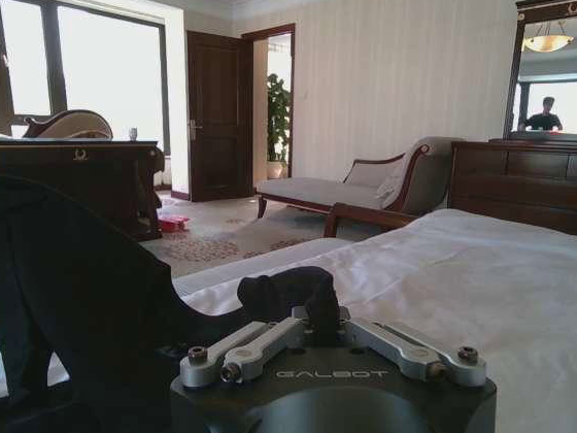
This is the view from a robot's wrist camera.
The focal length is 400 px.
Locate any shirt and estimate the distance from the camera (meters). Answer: (67,280), 0.37 m
